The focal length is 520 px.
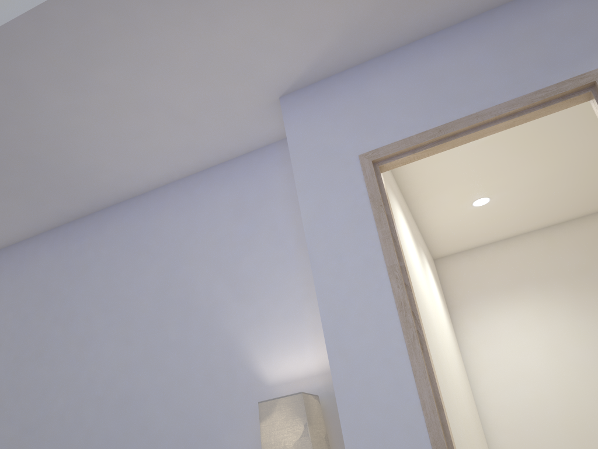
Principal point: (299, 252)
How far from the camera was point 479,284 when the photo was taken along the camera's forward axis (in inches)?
178

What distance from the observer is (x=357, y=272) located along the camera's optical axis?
1.98 metres

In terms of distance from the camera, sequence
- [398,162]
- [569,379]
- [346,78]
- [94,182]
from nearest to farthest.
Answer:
[398,162]
[346,78]
[94,182]
[569,379]

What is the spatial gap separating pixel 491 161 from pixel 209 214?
1.81 m

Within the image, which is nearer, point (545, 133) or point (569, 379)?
point (545, 133)

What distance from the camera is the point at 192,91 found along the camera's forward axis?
2.27 meters

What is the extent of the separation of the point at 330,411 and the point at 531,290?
9.43 ft

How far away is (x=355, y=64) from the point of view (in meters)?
2.28

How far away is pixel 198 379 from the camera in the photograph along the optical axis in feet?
7.98

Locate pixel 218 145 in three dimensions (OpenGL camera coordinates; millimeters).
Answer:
(-413, 546, -2657)

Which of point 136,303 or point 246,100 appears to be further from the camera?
point 136,303

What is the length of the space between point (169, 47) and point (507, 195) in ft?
8.81

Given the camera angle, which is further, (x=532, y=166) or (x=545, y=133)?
(x=532, y=166)

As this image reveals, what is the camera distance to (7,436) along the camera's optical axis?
108 inches

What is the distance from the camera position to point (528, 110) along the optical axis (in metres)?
1.95

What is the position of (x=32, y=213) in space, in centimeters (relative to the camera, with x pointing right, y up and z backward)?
(-152, 22, -295)

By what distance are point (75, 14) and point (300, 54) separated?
87 centimetres

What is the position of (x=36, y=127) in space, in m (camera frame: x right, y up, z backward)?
(-1.17, 0.56, -2.31)

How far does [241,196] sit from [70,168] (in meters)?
0.88

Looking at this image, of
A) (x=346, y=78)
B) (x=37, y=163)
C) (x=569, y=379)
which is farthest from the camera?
(x=569, y=379)

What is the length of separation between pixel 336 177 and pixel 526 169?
1.90 meters

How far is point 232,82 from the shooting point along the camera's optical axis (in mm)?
2262

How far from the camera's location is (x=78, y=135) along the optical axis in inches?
95.0
